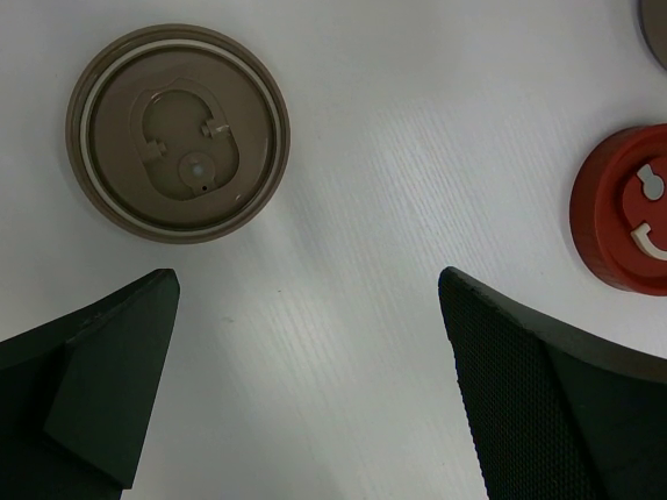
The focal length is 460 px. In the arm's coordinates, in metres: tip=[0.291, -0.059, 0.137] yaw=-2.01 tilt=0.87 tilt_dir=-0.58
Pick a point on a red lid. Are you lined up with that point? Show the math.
Red lid: at (618, 194)
Going straight down, the gripper lands at: (272, 252)
Gap right in the image ≈ 0.224 m
Gap up in the image ≈ 0.036 m
Image right, in the arm's axes = (cos(yaw), sin(yaw)) = (cos(-2.01), sin(-2.01)) = (-0.425, -0.905)
Image up, in the arm's axes = (-sin(yaw), cos(yaw)) = (0.905, -0.425)
Move = gap right * image right + gap up * image up = 0.224 * (-0.425, -0.905) + 0.036 * (0.905, -0.425) = (-0.063, -0.218) m
Target = tip + move = (0.291, -0.059) + (-0.063, -0.218) = (0.228, -0.277) m
Length of the move = sqrt((-0.063)^2 + (-0.218)^2) = 0.227 m
Lined up (within 0.02 m)? 0.227 >= 0.02, so no
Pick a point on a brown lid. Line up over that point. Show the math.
Brown lid: at (180, 127)
Going straight down, the gripper lands at: (272, 252)
Gap right in the image ≈ -0.052 m
Gap up in the image ≈ 0.071 m
Image right, in the arm's axes = (cos(yaw), sin(yaw)) = (cos(-2.01), sin(-2.01)) = (-0.425, -0.905)
Image up, in the arm's axes = (-sin(yaw), cos(yaw)) = (0.905, -0.425)
Move = gap right * image right + gap up * image up = -0.052 * (-0.425, -0.905) + 0.071 * (0.905, -0.425) = (0.086, 0.017) m
Target = tip + move = (0.291, -0.059) + (0.086, 0.017) = (0.377, -0.042) m
Length of the move = sqrt(0.086^2 + 0.017^2) = 0.088 m
Lined up before moving (within 0.02 m)? 0.088 >= 0.02, so no
